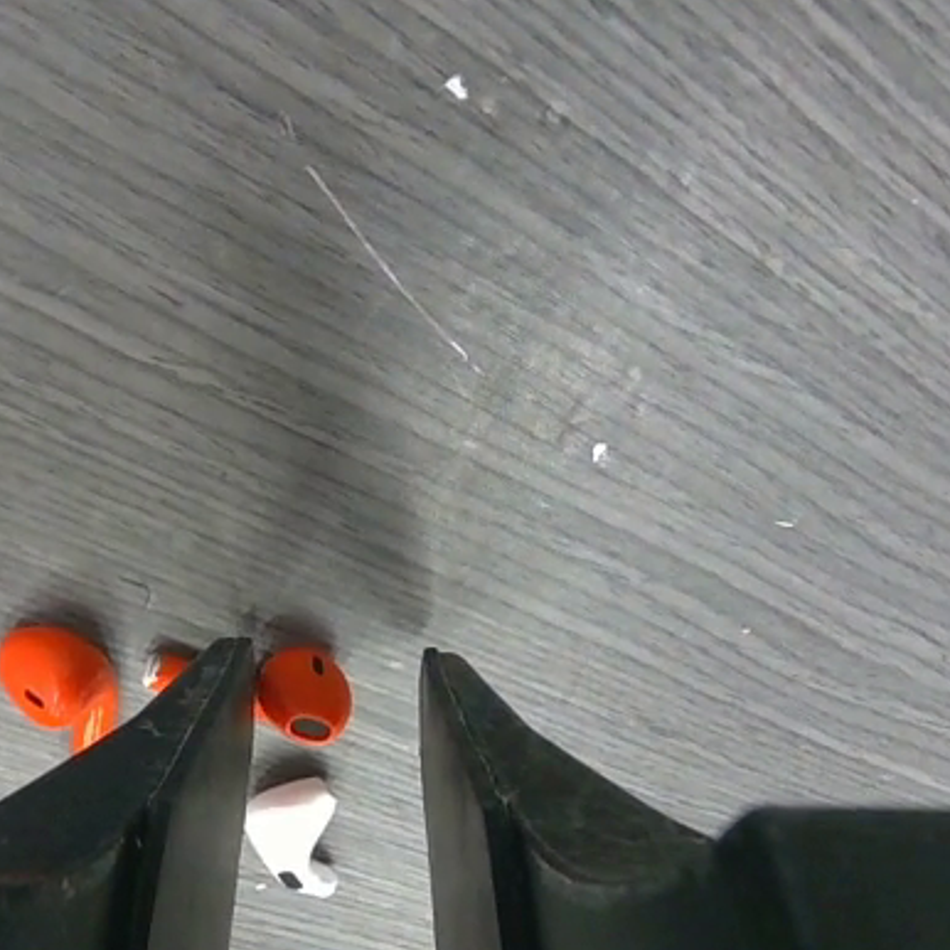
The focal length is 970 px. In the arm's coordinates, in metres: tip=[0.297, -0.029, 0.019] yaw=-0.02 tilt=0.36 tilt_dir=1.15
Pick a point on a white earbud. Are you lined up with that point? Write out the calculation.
White earbud: at (286, 818)
Spot straight below the gripper: (327, 649)
Error right in the image ~ -0.007 m
Error up in the image ~ -0.033 m
Image right, in the arm's axes = (cos(yaw), sin(yaw)) = (cos(-0.02), sin(-0.02)) = (1.000, -0.020)
Image up, in the arm's axes = (-sin(yaw), cos(yaw)) = (0.020, 1.000)
Move = error right * image right + error up * image up = -0.007 * (1.000, -0.020) + (-0.033) * (0.020, 1.000) = (-0.008, -0.033) m
Goal = tip + move = (0.297, -0.029) + (-0.008, -0.033) = (0.289, -0.062) m
Distance to move = sqrt((-0.008)**2 + (-0.033)**2) = 0.034 m
Lined up (within 0.02 m)? 0.034 >= 0.02, so no
